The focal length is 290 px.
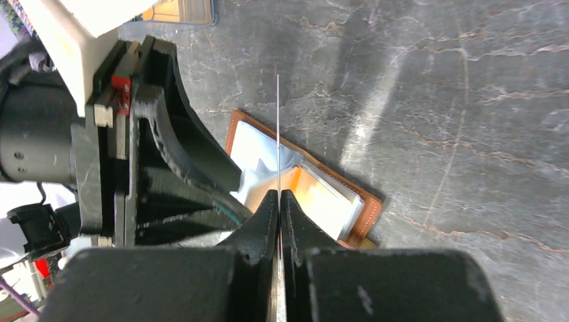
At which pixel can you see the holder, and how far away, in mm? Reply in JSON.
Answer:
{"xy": [366, 208], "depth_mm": 219}

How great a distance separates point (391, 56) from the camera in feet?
0.608

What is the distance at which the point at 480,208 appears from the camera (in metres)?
0.180

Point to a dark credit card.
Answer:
[278,128]

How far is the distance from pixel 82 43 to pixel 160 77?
0.203 feet

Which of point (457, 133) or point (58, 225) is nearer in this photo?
point (457, 133)

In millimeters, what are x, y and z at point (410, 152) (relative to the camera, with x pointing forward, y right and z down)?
(195, 86, -6)

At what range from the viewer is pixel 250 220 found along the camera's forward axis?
0.328ft

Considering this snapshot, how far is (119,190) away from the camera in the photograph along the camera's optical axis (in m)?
0.146

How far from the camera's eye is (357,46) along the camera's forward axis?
19.6 cm

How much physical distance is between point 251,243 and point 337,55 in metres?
0.166

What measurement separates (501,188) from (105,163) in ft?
0.716

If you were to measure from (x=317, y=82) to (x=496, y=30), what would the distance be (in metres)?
0.111

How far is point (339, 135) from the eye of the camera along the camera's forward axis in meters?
0.223

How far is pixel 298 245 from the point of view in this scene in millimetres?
79

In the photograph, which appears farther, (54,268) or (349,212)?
(54,268)

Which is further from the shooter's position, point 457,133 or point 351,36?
point 351,36

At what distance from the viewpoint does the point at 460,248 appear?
0.633 ft

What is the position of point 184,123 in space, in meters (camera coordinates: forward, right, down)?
(0.190, -0.064, -0.025)
